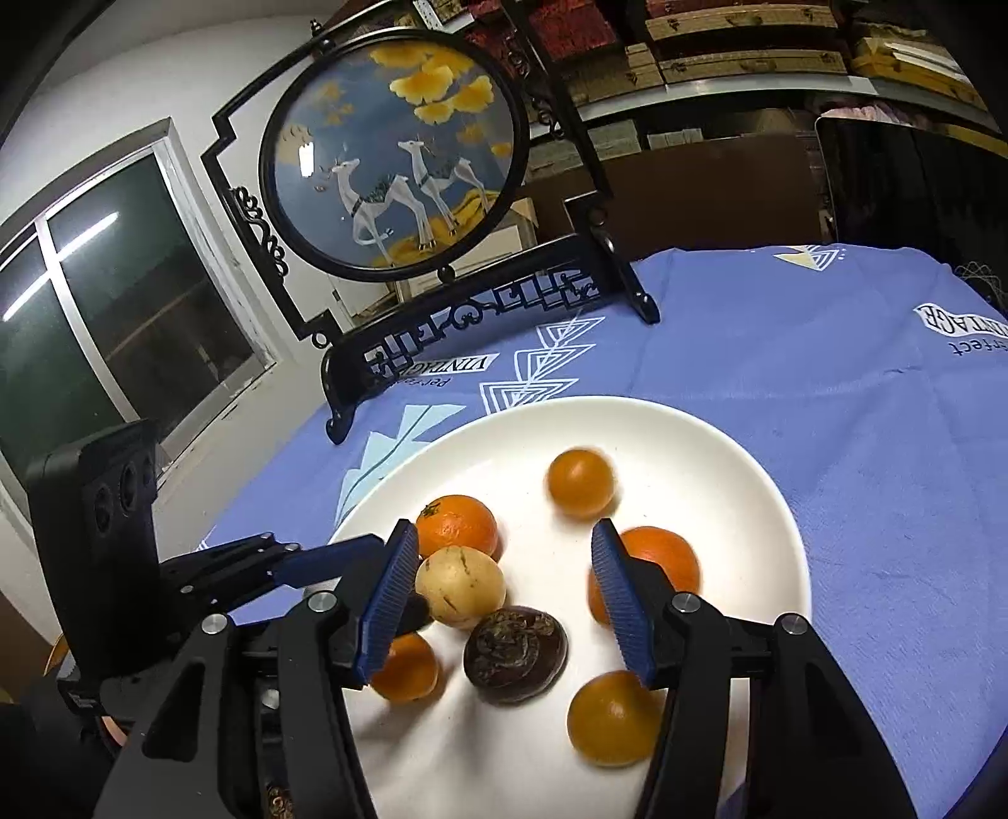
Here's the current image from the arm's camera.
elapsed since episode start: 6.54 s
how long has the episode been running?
It has been running for 6.54 s.

Distance from the small orange fruit at (580,483) to the tan round fruit at (459,588) (cm)?
7.5 cm

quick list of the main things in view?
gripper, plate, assorted round fruit, tablecloth, framed deer picture, window, shelved boxes

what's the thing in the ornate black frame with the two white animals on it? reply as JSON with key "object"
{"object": "decorative round picture panel on a stand"}

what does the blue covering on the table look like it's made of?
It looks like fabric, printed with white designs and lettering.

Am I right that the small orange fruit at (580,483) is wider than 2 cm? Write 1 for yes and 0 for no.
1

